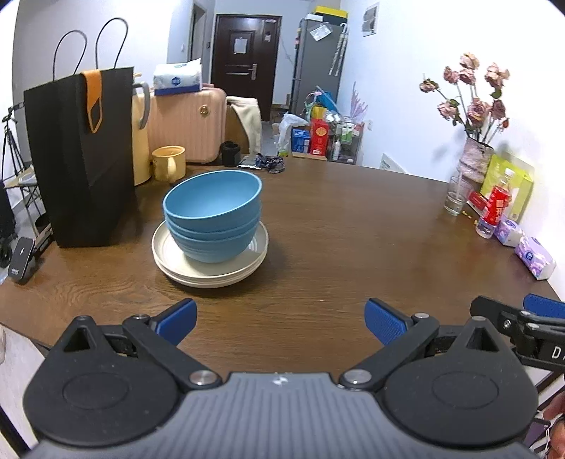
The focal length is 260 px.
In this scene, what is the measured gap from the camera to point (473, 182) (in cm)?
82.2

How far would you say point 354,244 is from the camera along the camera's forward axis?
54.6 centimetres

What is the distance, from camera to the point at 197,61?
65.5cm

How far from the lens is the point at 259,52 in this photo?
408.8cm

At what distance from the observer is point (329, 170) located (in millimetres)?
894

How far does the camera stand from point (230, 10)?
11.455 ft

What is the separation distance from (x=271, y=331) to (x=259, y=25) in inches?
207.21

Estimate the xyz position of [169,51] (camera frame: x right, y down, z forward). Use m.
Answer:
(-1.259, -2.055, 2.227)

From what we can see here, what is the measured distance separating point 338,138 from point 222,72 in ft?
11.242

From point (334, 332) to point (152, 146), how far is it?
76.2 centimetres

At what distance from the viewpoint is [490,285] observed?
47.4cm

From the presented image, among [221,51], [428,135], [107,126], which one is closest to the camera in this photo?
[107,126]

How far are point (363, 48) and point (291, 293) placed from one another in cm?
273.2

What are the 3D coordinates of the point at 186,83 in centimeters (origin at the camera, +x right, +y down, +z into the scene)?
(-27.6, -44.1, 63.9)

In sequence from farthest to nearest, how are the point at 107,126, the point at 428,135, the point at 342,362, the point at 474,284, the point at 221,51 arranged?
the point at 221,51, the point at 428,135, the point at 474,284, the point at 107,126, the point at 342,362

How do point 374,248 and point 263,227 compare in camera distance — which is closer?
point 263,227

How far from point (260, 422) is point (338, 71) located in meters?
3.597

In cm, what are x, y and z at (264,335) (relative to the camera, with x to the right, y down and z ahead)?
(-2.5, 13.9, 34.8)

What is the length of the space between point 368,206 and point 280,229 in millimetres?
283

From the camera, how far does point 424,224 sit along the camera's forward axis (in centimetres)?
66.4

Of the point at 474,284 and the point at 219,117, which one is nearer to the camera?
the point at 474,284

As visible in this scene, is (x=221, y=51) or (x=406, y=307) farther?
(x=221, y=51)

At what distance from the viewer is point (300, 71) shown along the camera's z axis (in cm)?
285.7
